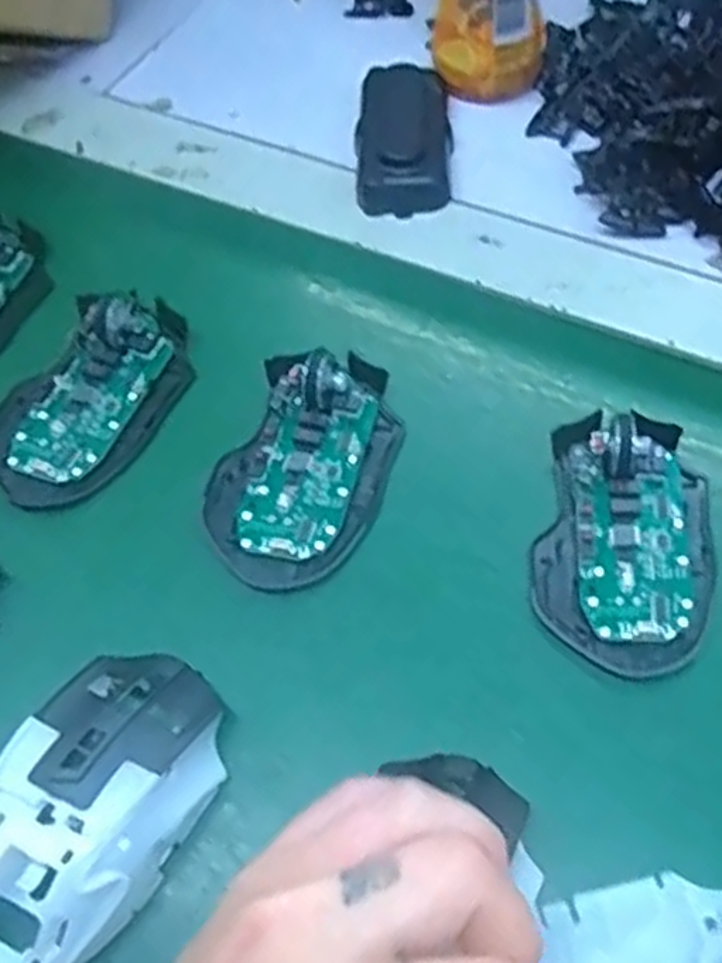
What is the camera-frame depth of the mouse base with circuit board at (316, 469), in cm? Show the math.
Edges: (359, 355), (248, 587)
True size across the view ~ 11.4 cm
Size in the image = sqrt((359 - 248)**2 + (587 - 355)**2) = 257 px
Focal length ~ 950 px
Depth = focal length * true size / size in the image = 950 * 11.4 / 257 = 42.1 cm
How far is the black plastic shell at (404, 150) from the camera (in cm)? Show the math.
Edges: (404, 63), (404, 218)
True size across the view ~ 8.6 cm
Size in the image = 218 - 63 = 155 px
Depth = focal length * true size / size in the image = 950 * 8.6 / 155 = 52.7 cm
